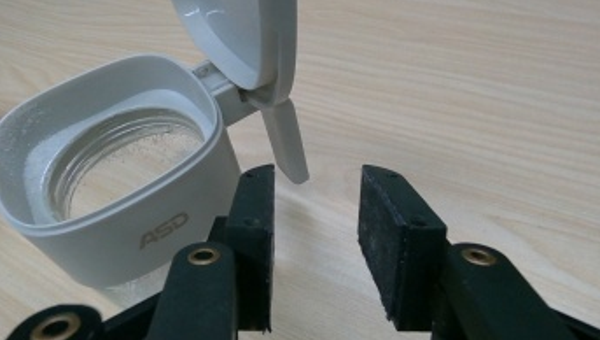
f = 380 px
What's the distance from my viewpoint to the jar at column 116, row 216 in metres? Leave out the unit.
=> 0.111
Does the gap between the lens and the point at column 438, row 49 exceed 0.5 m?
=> No
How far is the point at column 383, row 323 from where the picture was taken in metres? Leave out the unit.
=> 0.179
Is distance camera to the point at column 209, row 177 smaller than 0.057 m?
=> No
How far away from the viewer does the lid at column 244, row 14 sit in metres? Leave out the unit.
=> 0.119
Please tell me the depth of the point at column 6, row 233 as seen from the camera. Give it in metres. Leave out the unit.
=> 0.228
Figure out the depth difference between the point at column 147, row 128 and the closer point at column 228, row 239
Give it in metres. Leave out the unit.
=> 0.092
